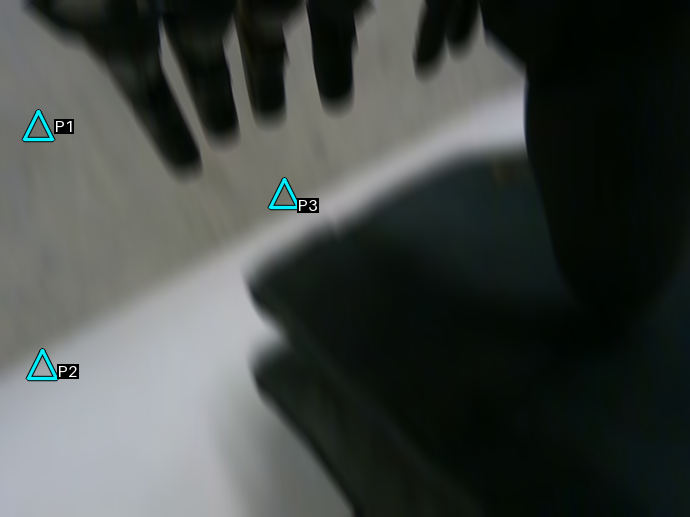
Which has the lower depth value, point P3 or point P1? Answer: point P1
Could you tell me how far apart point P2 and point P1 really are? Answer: 305 mm
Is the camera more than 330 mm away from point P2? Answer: yes
